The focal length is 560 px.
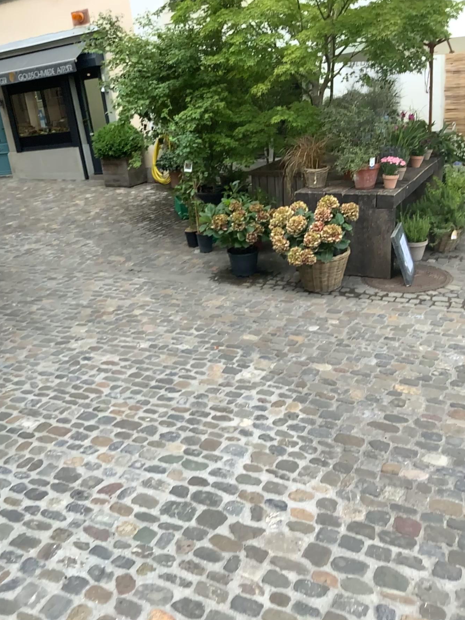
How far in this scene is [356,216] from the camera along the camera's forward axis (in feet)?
15.9

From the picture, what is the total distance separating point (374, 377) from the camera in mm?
3223

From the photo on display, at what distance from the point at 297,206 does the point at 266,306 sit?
2.98 ft

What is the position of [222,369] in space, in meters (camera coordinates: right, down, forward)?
(-0.06, 0.36, 3.45)

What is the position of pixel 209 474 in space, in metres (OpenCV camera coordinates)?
(-0.10, 0.72, 2.48)

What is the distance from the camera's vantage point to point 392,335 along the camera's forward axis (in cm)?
378

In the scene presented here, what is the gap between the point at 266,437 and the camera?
272 cm

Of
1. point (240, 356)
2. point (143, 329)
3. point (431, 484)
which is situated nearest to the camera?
point (431, 484)

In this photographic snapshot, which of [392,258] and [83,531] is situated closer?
[83,531]

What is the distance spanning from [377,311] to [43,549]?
2913mm

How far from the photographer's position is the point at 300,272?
479 cm

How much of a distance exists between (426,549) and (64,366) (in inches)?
98.2

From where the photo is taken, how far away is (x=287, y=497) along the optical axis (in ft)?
7.55

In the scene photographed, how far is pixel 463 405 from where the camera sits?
2.85m

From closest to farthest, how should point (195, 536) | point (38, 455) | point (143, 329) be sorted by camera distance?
point (195, 536)
point (38, 455)
point (143, 329)

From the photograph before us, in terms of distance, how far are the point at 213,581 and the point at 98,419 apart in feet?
4.25

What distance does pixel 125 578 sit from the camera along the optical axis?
197 cm

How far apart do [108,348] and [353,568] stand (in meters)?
2.42

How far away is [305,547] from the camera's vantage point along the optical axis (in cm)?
204

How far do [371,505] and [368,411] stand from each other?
0.72 meters

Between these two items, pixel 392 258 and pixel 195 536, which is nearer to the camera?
pixel 195 536

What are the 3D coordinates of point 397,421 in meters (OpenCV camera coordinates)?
(0.82, 0.55, 2.77)

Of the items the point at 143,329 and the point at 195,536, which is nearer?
the point at 195,536
